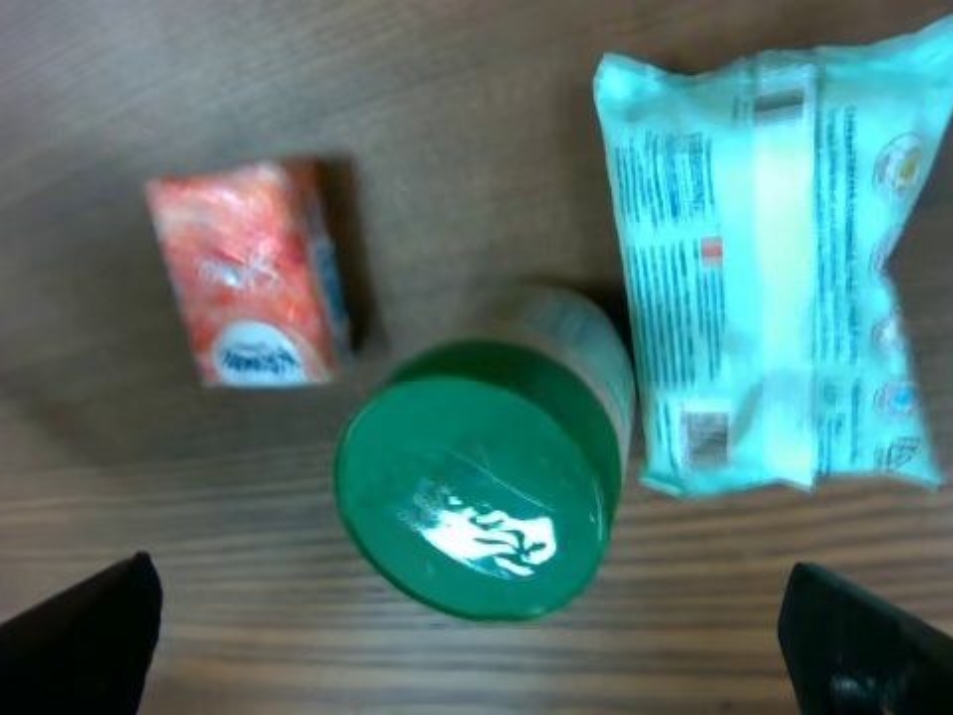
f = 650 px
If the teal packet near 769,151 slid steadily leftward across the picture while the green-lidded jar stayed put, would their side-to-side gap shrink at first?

Yes

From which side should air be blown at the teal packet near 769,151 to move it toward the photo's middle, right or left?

Right

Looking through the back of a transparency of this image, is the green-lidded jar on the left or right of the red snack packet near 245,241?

Left

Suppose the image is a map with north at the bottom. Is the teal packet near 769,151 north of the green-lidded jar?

No

